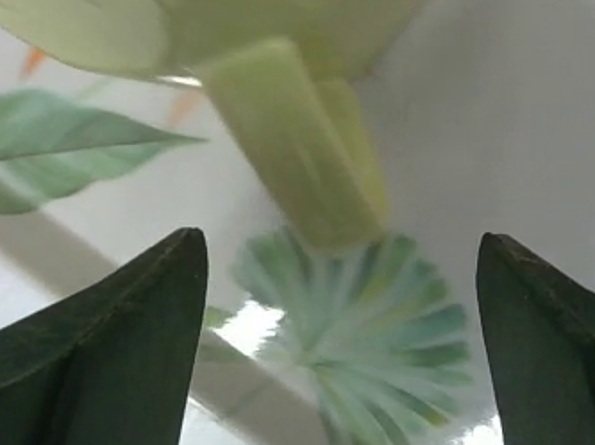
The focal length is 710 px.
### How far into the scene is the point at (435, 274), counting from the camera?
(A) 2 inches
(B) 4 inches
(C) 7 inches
(C) 7 inches

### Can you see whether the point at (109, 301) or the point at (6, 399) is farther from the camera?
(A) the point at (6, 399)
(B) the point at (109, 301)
(B) the point at (109, 301)

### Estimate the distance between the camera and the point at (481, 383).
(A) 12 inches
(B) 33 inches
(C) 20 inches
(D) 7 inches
(D) 7 inches

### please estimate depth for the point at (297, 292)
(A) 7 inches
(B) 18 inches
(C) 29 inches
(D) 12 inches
(A) 7 inches

